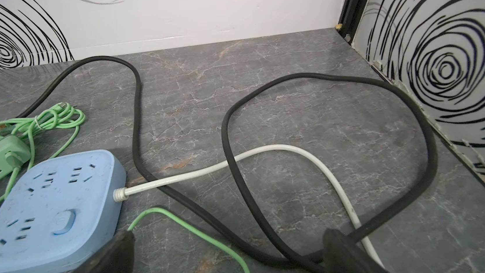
How much more forward travel do the fingers need to be level with the green adapter? Reply in plain English. Estimated 0.112 meters.
how far left or right do the fingers have to go to be in line with the green adapter
Reply in plain English. Estimate: 0.241 meters left.
What is the lateral distance, with direction, from the gripper tips to the power strip seen at [53, 223]? Reply in plain English. 0.141 meters left to line up with the power strip seen at [53, 223].
How far in front of the end effector tip, along its axis, is the power strip seen at [53, 223]? Reply in plain English. It's 0.044 meters.
